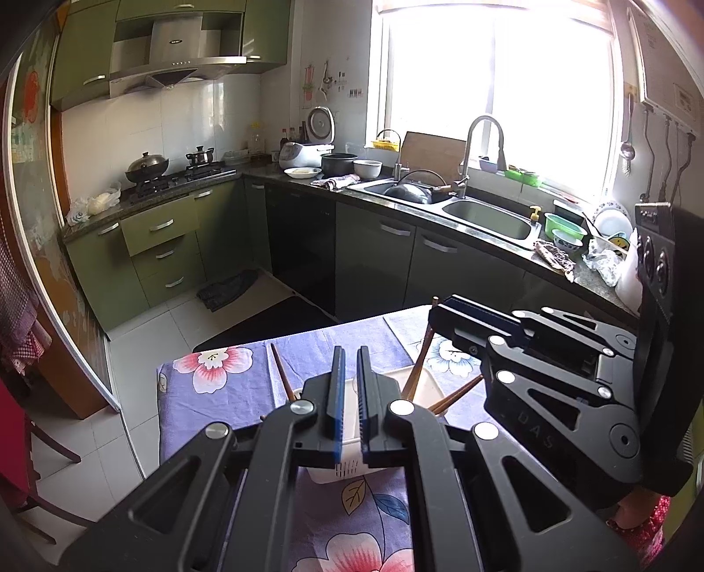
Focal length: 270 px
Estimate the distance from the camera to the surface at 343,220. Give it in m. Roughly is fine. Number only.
1.14
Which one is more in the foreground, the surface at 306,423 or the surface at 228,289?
surface at 306,423
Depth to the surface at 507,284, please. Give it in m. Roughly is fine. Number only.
0.74
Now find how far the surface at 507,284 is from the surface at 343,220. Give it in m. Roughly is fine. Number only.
0.71
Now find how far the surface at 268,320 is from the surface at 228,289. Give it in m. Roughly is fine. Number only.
0.46
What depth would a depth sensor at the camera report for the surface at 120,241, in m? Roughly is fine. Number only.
1.11
